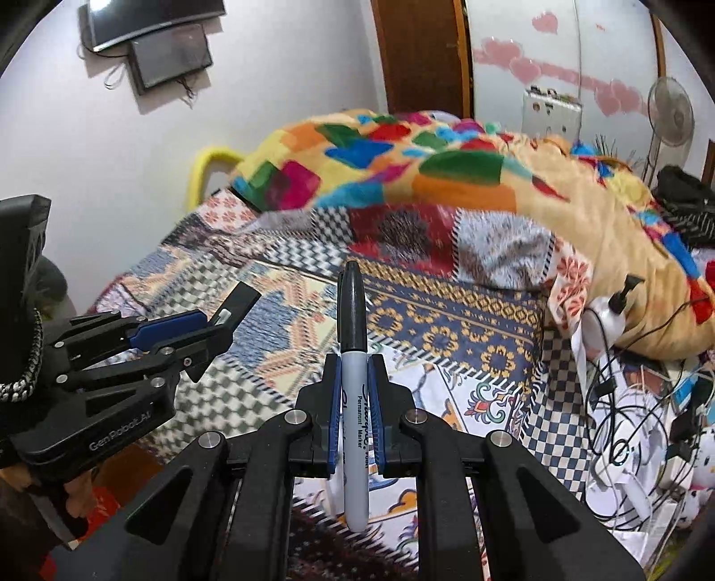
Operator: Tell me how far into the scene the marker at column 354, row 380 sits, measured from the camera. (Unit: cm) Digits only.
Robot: 11.1
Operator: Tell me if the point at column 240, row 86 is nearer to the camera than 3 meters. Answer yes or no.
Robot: yes
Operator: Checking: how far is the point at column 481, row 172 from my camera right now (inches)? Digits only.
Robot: 16.4
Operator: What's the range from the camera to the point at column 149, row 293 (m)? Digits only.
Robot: 0.436
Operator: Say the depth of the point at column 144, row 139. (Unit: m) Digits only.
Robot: 0.819
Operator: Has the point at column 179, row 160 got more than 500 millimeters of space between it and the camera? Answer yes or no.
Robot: yes
